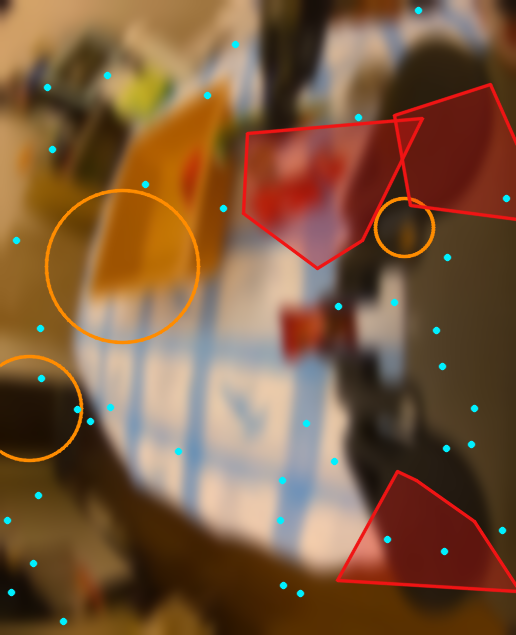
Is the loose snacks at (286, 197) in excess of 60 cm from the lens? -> No.
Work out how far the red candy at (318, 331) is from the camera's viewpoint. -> Approximately 15.4 cm.
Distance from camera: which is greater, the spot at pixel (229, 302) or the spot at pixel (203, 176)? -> Farther: the spot at pixel (229, 302)
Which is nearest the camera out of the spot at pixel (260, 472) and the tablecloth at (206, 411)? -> The closer one is the spot at pixel (260, 472).
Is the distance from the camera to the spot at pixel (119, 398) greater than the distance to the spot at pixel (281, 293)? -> Yes.
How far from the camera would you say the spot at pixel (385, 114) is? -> It's 5.8 cm away.
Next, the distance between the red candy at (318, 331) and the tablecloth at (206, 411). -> About 17.8 cm apart.
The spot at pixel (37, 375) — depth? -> The spot at pixel (37, 375) sits about 108.7 cm away.
